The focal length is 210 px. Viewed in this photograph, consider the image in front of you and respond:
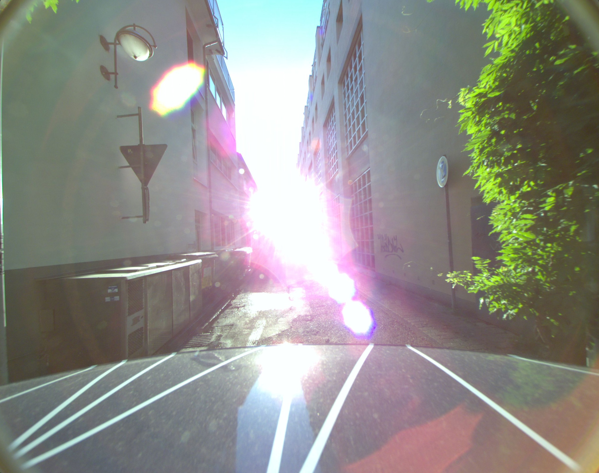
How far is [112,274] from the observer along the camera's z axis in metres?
3.53

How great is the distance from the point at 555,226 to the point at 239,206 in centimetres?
1305

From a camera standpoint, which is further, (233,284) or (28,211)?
(233,284)

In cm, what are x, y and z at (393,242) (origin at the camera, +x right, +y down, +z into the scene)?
(287, 11, 648)

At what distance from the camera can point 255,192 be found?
2074cm

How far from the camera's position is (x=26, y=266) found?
7.85ft

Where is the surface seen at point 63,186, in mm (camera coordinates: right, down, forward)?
(-3194, -707, 2830)

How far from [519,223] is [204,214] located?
7.91 metres

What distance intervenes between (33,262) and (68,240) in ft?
1.59

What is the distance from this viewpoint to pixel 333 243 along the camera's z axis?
1594 centimetres

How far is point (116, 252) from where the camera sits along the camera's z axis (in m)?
3.63

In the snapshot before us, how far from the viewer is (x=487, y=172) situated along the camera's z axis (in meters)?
1.93

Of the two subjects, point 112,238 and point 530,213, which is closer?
point 530,213

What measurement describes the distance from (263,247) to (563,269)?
82.4 ft

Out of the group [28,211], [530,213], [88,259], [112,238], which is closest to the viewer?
[530,213]

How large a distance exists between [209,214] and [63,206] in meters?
5.13

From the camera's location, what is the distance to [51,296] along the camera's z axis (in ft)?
7.77

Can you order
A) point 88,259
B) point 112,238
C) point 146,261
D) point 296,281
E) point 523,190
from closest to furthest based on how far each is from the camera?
point 523,190, point 88,259, point 112,238, point 146,261, point 296,281

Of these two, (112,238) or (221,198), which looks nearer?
(112,238)

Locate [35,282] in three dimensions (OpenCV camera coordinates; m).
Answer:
(-3.10, 0.51, 2.46)

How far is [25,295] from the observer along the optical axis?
235 centimetres

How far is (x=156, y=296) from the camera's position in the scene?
3.14 metres

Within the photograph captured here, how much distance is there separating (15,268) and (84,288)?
2.31ft
